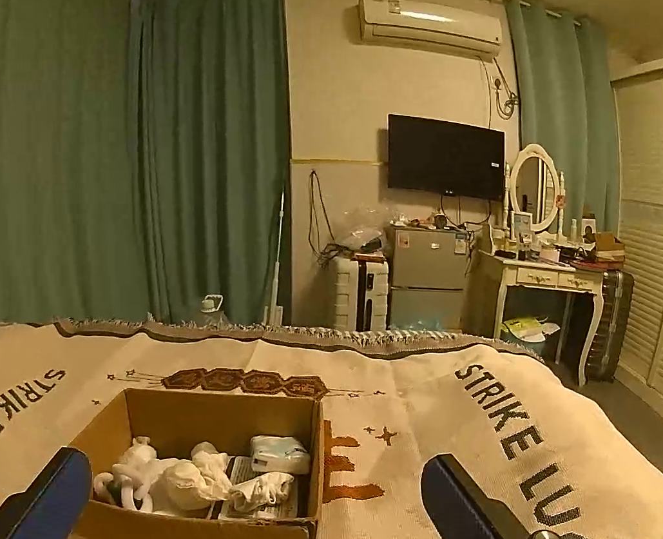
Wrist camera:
Measured from the camera, the point at 378,534 is 31 cm away.
Seen from the camera, of the point at 116,115 and the point at 497,68 the further one is the point at 497,68.
Between the point at 316,472 and the point at 153,161, the one closer to the camera is the point at 316,472.
The camera depth at the point at 457,242 is 198 cm.
The distance of the point at 497,68 from the point at 457,242 is about 125 cm.
The point at 482,186 is at a depth of 221 cm.
A straight line from the point at 116,115 to the point at 378,534 would be 227 cm long.
